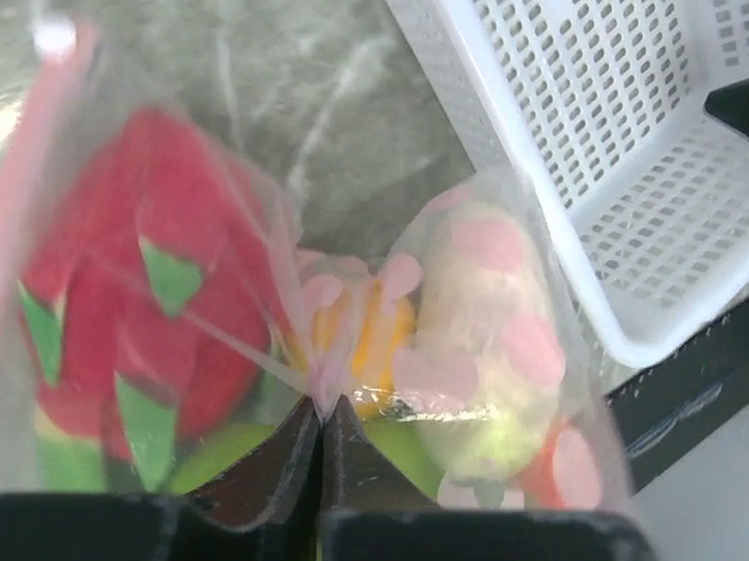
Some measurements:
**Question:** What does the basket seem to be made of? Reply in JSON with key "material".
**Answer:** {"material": "plastic"}

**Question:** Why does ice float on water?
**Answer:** Ice floats because it is less dense than liquid water.

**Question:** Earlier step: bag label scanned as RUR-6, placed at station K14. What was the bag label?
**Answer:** RUR-6

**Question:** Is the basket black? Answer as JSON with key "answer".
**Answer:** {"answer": "no"}

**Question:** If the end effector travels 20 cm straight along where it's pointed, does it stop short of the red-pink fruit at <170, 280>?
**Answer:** Nope

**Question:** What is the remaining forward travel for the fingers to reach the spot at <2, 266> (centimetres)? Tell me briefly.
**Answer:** Approx. 9.7 cm.

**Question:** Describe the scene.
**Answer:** A dark gripper is at a clear bag with pink spots that holds colorful items resembling fruit and vegetables, including a large red-pink one with green tips. A white perforated basket sits at the upper right on a gray, marbled surface.

